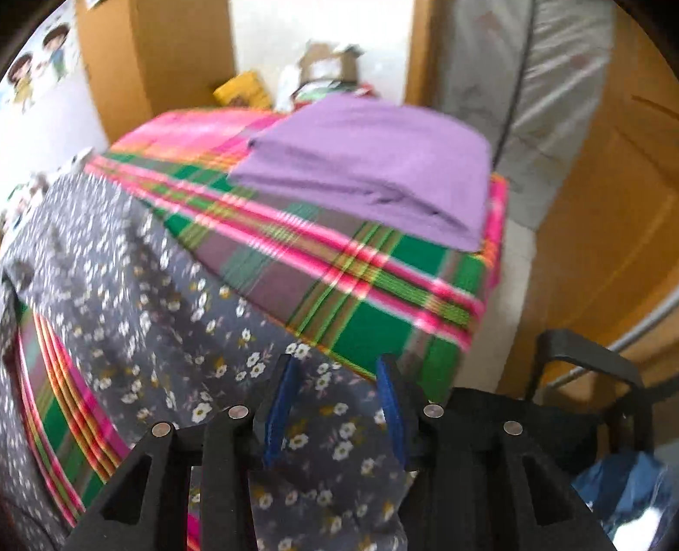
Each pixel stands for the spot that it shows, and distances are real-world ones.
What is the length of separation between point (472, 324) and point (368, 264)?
0.259 feet

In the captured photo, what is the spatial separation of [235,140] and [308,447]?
35.6cm

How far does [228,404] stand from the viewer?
11.4 centimetres

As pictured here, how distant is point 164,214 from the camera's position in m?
0.217

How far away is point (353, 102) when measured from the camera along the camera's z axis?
26.0 centimetres

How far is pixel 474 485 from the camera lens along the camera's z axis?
0.142ft

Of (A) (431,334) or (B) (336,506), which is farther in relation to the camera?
(A) (431,334)

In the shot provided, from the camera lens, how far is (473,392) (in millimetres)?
400

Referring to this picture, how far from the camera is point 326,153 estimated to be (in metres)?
0.204

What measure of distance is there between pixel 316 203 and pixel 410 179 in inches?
2.98

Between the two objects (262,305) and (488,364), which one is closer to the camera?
(262,305)

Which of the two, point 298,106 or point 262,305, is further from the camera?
point 298,106

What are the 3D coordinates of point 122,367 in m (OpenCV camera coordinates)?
(-0.139, 0.056, 0.121)

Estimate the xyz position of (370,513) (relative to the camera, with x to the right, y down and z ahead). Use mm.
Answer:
(14, 105, 82)

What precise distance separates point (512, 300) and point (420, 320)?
1.118m

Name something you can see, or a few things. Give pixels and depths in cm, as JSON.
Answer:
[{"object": "folded purple cloth", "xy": [375, 167], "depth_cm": 19.5}]

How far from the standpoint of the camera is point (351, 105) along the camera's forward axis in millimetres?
255

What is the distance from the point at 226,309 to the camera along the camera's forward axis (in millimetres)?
148
